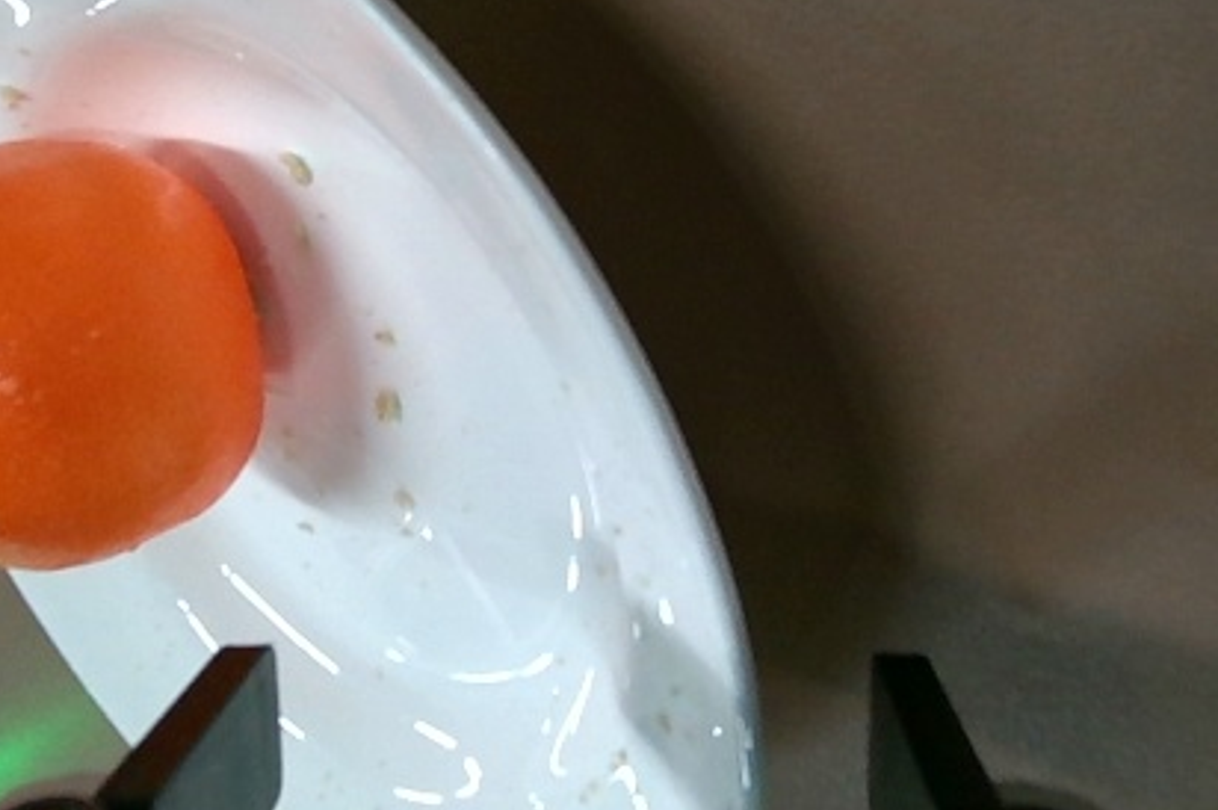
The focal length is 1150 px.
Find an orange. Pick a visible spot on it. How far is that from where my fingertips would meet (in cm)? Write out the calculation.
Where the fingertips would meet: pixel (582, 690), depth ≈ 16.4 cm
Orange: pixel (48, 291), depth ≈ 16.9 cm
Forward = object depth − fingertip depth = 16.9 − 16.4 = 0.5 cm
Right of the fingertips ≈ -8.0 cm
Down from the fingertips ≈ -5.7 cm
Distance = √(forward² + right² + down²) = √(0.5² + (-8.0)² + (-5.7)²) = 9.8 cm
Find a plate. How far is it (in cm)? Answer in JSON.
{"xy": [462, 536], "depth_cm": 19.4}
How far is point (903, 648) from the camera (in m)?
0.158
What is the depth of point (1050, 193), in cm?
12.2
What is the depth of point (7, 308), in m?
0.166
